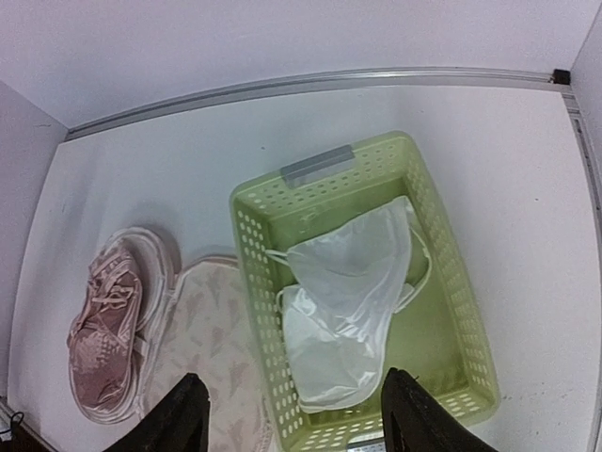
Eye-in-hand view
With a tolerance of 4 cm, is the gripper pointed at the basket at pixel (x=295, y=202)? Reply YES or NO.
NO
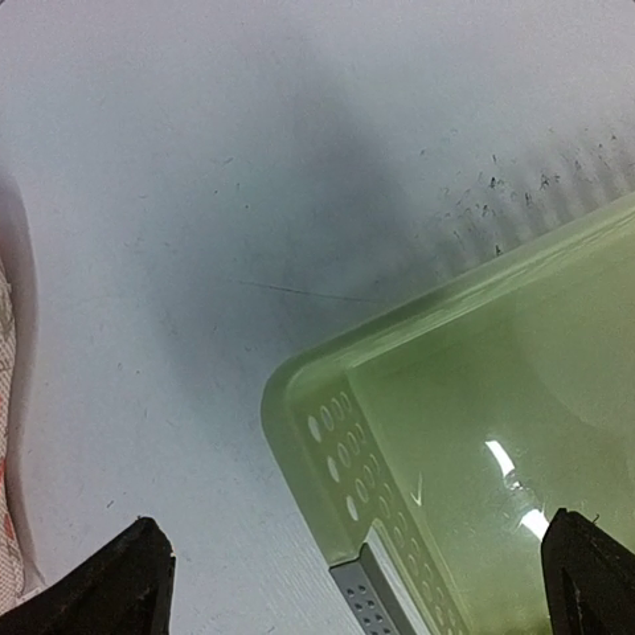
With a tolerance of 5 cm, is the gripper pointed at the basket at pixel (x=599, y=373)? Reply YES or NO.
NO
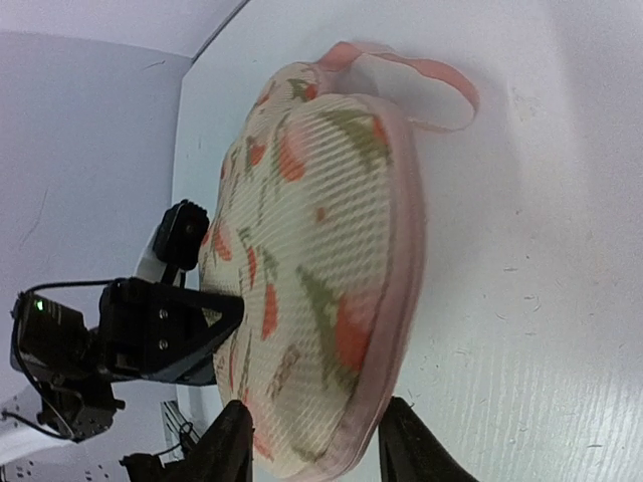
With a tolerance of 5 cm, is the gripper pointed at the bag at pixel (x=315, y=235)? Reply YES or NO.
YES
